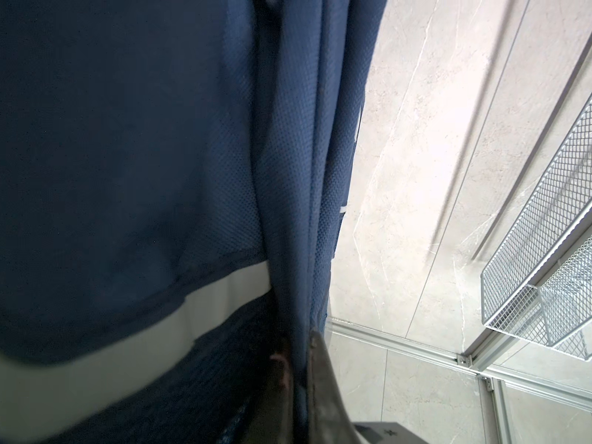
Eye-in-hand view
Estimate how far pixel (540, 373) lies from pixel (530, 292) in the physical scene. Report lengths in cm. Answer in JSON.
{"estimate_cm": 44.7}
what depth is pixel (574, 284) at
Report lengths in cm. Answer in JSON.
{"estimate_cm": 35.5}
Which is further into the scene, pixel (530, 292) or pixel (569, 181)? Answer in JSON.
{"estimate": "pixel (530, 292)"}
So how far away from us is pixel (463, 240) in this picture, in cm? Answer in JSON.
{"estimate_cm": 44.7}
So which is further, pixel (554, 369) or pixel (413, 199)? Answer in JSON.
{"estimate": "pixel (554, 369)"}
